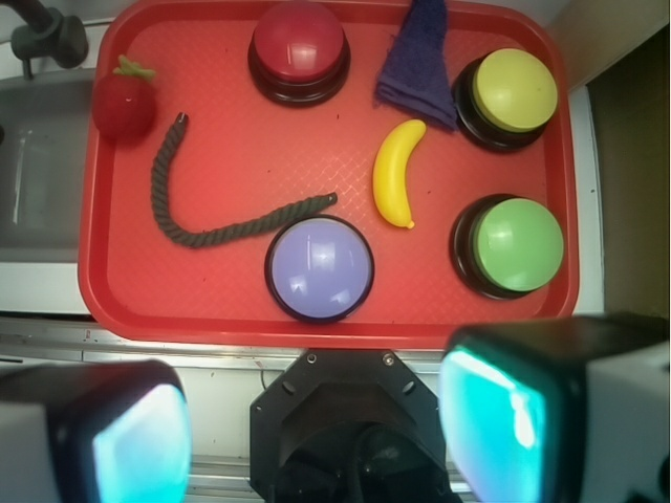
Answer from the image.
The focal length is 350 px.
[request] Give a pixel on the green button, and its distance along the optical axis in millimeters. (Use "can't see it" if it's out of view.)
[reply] [517, 243], 253 mm
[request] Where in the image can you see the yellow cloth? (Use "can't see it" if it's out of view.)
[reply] can't see it
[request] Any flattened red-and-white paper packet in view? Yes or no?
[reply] no
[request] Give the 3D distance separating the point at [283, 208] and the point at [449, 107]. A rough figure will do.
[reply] roughly 161 mm
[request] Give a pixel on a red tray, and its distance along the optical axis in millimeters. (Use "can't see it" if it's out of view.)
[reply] [231, 313], 282 mm
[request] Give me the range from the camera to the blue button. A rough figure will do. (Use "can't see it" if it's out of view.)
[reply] roughly 253 mm
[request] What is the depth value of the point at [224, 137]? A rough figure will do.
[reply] roughly 289 mm
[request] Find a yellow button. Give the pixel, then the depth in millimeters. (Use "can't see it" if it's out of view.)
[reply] [515, 90], 259 mm
